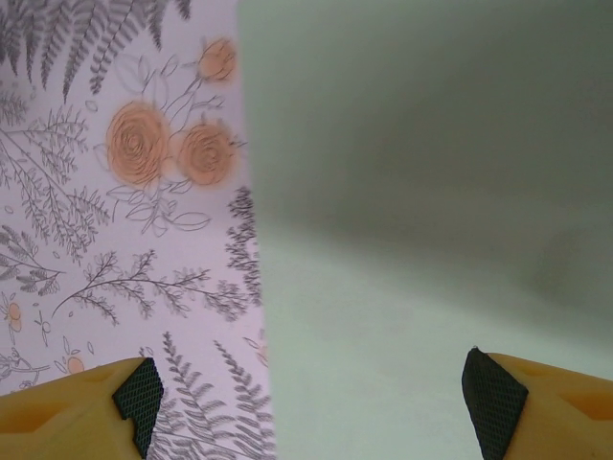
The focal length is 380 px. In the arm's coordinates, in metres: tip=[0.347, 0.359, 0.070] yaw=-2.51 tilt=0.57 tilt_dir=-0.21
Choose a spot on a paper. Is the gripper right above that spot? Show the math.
Paper: at (128, 246)
Where the gripper would land: (367, 320)
Error right in the image ≈ -0.120 m
Error up in the image ≈ 0.026 m
Image right, in the arm's axes = (cos(yaw), sin(yaw)) = (cos(-2.51), sin(-2.51)) = (-0.807, -0.590)
Image up, in the arm's axes = (-sin(yaw), cos(yaw)) = (0.590, -0.807)
Move = error right × image right + error up × image up = -0.120 × (-0.807, -0.590) + 0.026 × (0.590, -0.807) = (0.112, 0.050) m
Target = tip + move = (0.347, 0.359) + (0.112, 0.050) = (0.459, 0.409) m
Length of the move = √(0.112² + 0.050²) = 0.123 m
Lined up (within 0.02 m)? 0.123 ≥ 0.02, so no
